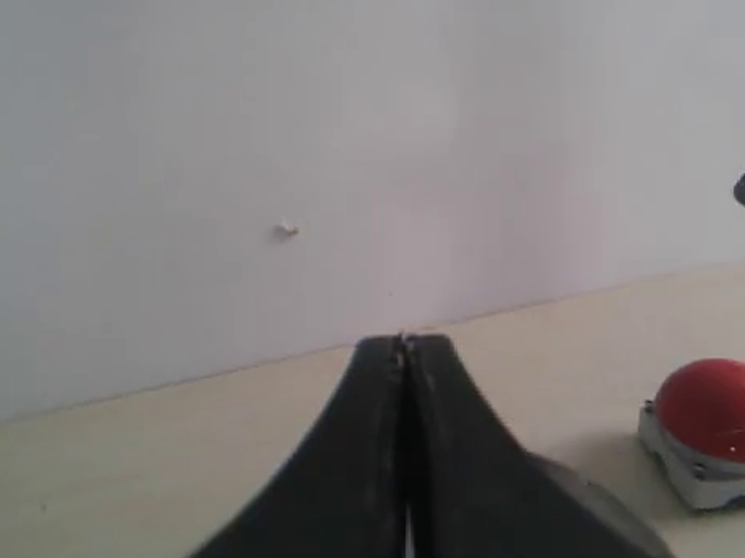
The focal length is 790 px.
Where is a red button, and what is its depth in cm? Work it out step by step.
Location: (723, 408)
Opposite edges: (727, 359), (727, 460)
Span in pixels = 460 − 359 = 101 px
True span ≈ 6.7 cm
Distance = focal length × true span ÷ span in pixels = 790 × 6.7 ÷ 101 = 52.4 cm
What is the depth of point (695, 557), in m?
0.49
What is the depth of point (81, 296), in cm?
62.8
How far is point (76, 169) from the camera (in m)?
0.59
